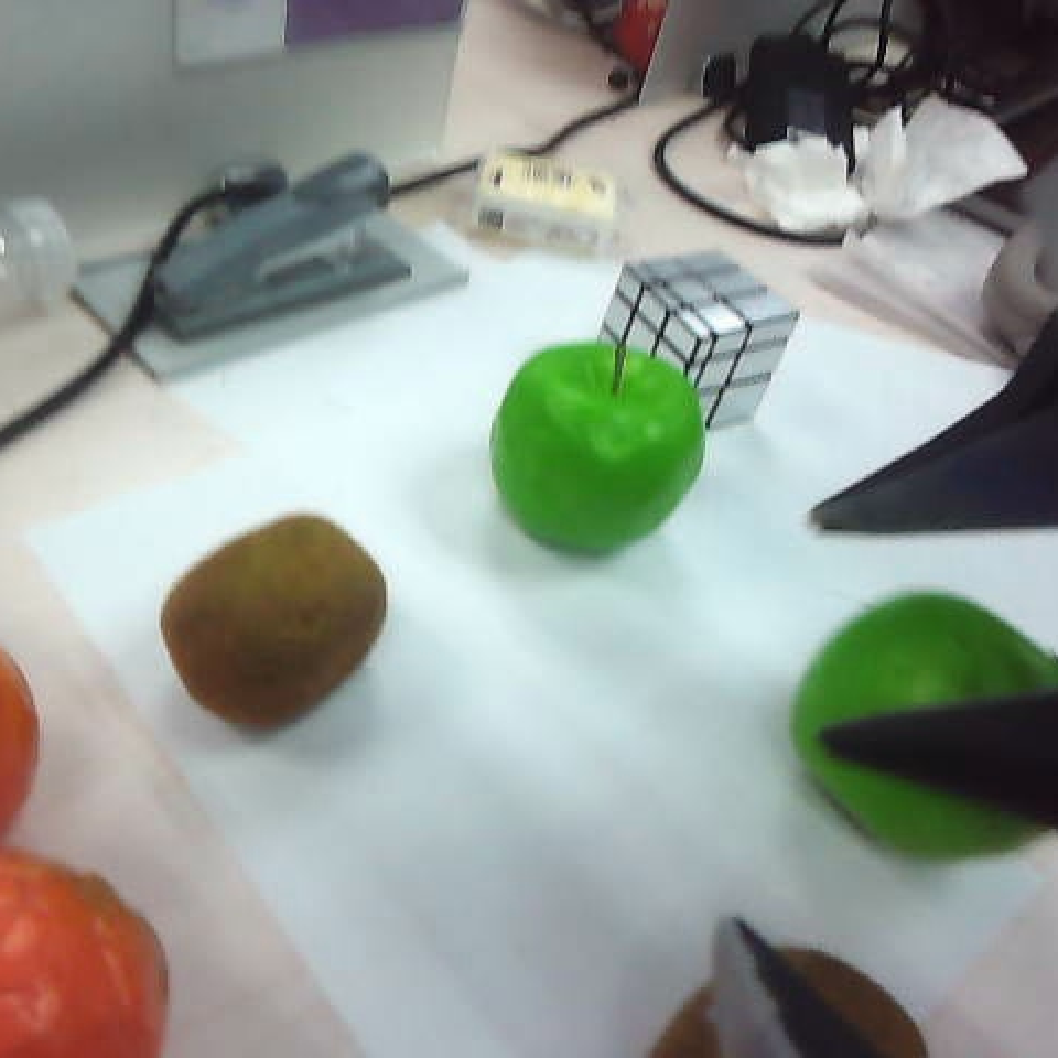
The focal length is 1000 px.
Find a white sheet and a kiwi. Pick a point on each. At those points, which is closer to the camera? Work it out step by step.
White sheet: pixel (578, 728), depth ≈ 33.5 cm
Kiwi: pixel (272, 618), depth ≈ 28.8 cm
Depths: 28.8 < 33.5
Closer: kiwi
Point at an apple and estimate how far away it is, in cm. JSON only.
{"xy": [596, 446], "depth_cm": 34.4}
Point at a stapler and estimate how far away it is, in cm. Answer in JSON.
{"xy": [281, 232], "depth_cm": 44.8}
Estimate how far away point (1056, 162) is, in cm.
18.8
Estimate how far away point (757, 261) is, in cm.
58.7
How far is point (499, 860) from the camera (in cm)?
29.8
